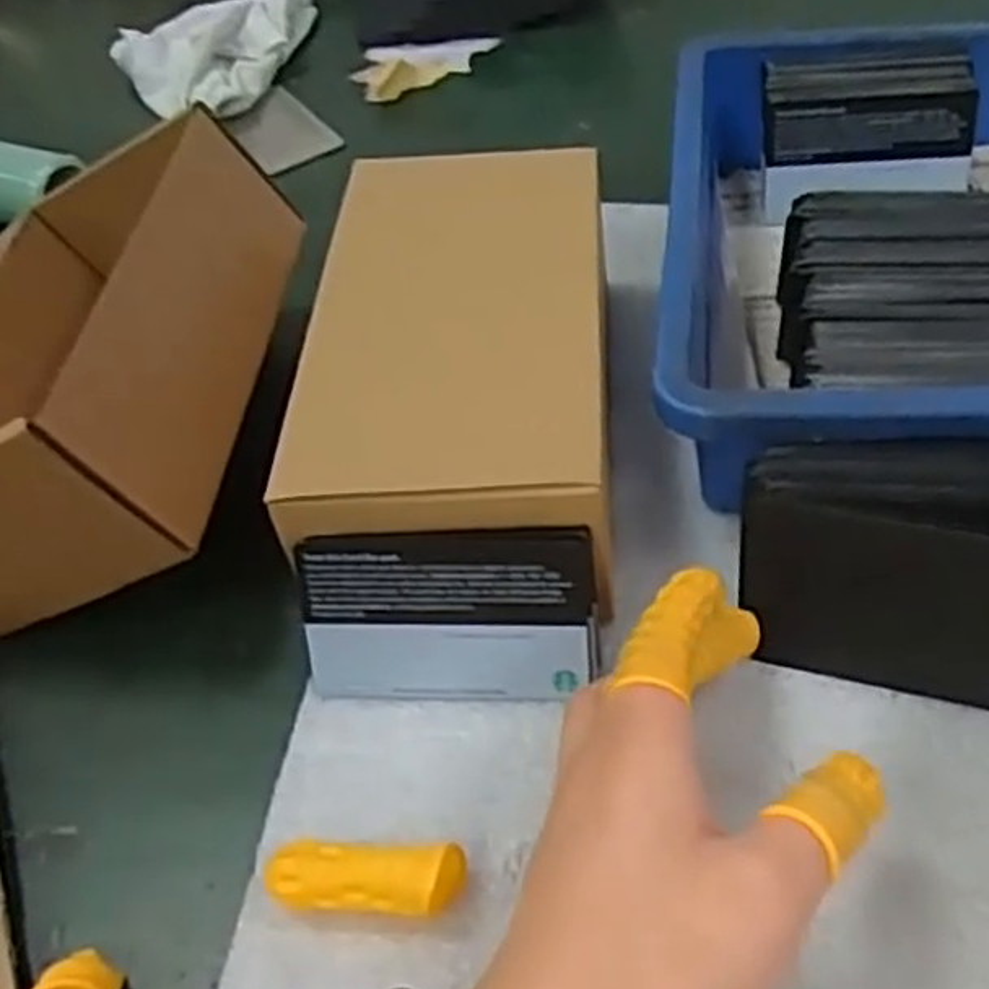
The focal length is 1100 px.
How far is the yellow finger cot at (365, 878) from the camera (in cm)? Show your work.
Edges: (263, 877), (465, 881)
Actual size ≈ 5.3 cm
Size in the image = sqrt((465 - 263)^2 + (881 - 877)^2) = 202 px
Distance = focal length * actual size / size in the image = 1100 * 5.3 / 202 = 28.9 cm
